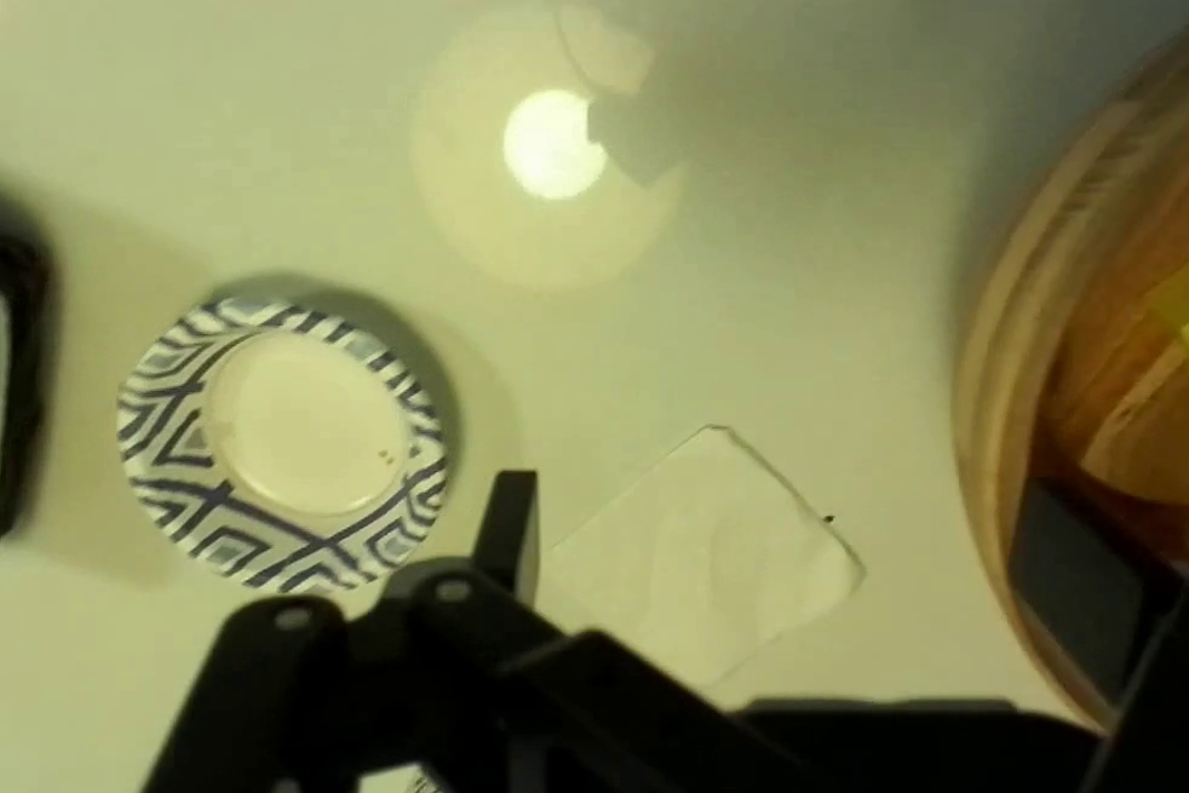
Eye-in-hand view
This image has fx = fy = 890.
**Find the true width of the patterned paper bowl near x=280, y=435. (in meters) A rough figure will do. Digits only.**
0.15

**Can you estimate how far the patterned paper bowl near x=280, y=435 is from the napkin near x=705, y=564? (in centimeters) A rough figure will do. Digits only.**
22

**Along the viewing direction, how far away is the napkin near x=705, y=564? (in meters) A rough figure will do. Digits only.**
0.46

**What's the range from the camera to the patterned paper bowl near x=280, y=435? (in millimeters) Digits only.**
441

